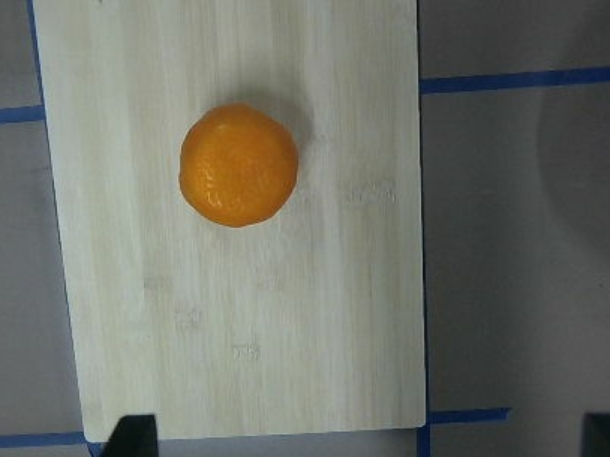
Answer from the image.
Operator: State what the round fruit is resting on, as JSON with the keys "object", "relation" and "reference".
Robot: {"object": "orange fruit", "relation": "on", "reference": "wooden board"}
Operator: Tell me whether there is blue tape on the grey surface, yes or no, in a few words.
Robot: Yes, there is blue tape.
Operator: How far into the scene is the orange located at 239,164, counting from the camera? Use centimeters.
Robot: 38.9 cm.
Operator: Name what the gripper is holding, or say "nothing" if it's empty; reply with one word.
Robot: nothing
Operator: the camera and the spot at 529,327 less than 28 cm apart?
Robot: No.
